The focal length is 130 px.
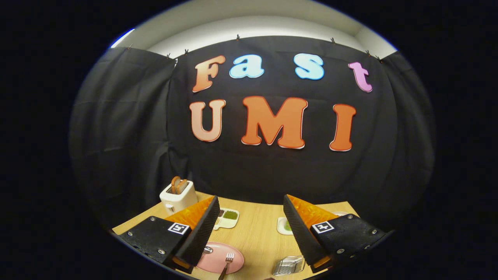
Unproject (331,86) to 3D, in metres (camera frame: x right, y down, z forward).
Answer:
(0.423, -0.357, 0.514)

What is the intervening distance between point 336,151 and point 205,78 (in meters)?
0.96

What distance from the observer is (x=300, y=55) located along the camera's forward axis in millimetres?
516

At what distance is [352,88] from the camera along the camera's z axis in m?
0.47

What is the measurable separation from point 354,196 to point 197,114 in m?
1.25

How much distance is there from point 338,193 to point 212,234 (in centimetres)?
76.6

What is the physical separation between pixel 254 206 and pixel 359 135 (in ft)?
2.46

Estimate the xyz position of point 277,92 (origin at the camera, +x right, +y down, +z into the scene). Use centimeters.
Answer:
(13.1, -31.7, 61.0)

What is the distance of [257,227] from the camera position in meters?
0.46

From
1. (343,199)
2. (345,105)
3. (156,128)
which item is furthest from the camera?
(156,128)

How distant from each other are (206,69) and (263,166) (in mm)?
832

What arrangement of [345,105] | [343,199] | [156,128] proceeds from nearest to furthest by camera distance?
[345,105], [343,199], [156,128]

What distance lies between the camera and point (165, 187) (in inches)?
32.38

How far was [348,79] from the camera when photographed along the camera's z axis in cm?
46.4

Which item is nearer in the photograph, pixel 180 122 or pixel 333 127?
pixel 333 127

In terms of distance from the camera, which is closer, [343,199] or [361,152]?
[361,152]

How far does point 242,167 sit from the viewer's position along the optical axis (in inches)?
30.06

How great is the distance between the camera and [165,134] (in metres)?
0.82

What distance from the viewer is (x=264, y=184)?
743 millimetres

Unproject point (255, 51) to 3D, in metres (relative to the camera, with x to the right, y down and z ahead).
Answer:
(0.019, -0.659, 0.583)

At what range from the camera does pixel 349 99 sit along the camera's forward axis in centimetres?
49.6

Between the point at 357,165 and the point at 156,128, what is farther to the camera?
the point at 156,128

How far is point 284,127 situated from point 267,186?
40.9cm
